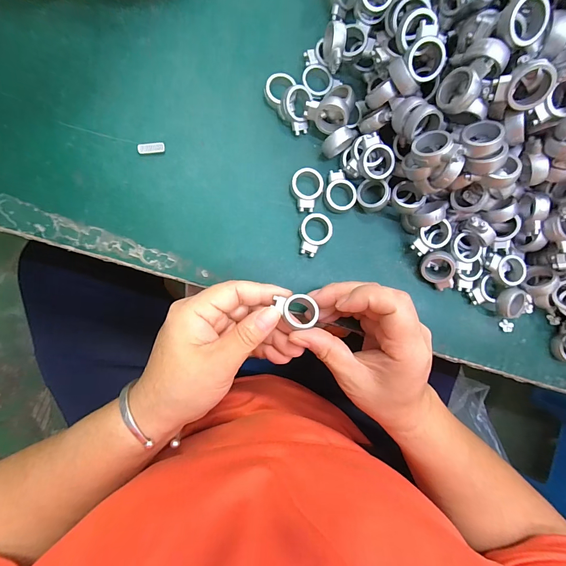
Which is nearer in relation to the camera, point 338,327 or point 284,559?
point 284,559

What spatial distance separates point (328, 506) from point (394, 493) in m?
0.048

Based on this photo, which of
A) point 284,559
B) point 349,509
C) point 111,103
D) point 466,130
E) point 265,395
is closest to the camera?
point 284,559

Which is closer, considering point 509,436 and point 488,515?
point 488,515

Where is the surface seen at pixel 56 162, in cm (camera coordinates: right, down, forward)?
(-17.0, -9.1, 23.9)

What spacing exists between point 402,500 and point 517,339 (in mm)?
181

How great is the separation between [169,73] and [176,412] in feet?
0.828

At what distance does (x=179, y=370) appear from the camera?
0.638 ft

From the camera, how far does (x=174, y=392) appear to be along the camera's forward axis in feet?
0.635

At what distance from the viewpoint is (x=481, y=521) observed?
0.783 ft

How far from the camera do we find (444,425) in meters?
0.242

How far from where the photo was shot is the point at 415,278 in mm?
275

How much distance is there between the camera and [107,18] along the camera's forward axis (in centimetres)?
24.6

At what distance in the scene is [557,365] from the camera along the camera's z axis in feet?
0.944

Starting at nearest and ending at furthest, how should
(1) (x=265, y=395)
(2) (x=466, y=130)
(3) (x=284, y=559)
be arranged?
1. (3) (x=284, y=559)
2. (2) (x=466, y=130)
3. (1) (x=265, y=395)

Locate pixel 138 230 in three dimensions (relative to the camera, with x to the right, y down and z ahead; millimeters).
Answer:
(-112, -40, 246)

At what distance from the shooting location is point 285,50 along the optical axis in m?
0.264

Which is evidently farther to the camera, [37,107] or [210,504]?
[37,107]

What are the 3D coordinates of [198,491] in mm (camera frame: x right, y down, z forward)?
(-50, 124, 188)

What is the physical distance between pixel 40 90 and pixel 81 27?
58 mm

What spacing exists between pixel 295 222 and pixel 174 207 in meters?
0.096

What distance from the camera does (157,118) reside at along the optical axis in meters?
0.250

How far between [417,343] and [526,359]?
0.166 metres
